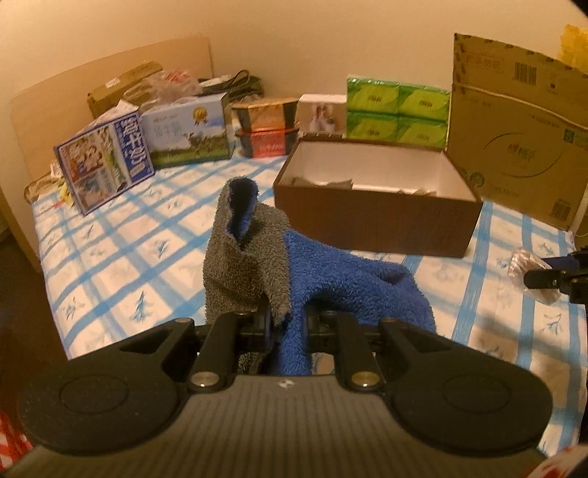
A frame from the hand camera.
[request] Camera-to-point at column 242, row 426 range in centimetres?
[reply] 4.6
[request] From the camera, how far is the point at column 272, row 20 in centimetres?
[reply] 117.2
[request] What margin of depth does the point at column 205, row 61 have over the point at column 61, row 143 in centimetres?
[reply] 103.7
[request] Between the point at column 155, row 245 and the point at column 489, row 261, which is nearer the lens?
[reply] point at column 489, row 261
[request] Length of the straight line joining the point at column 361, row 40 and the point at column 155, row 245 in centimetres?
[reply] 119.4
